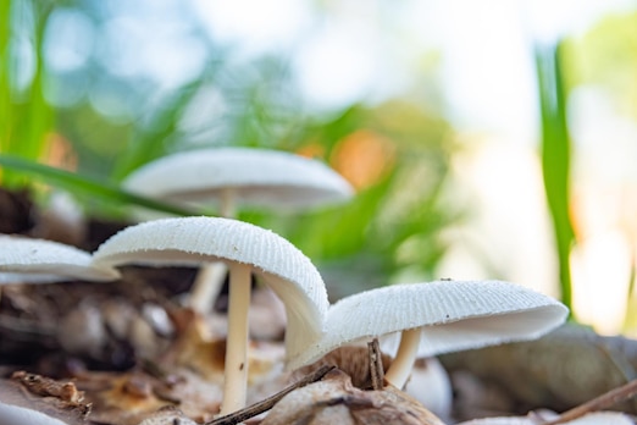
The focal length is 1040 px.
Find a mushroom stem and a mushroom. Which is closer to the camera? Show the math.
Mushroom stem: at (236, 343), depth ≈ 25.5 cm
Mushroom: at (432, 321), depth ≈ 21.8 cm
Compare the depths: 21.8 < 25.5
Closer: mushroom
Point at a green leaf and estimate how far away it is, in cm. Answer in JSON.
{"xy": [557, 158], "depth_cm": 37.7}
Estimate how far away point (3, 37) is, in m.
0.47
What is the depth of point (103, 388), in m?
0.30
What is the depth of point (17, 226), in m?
0.38
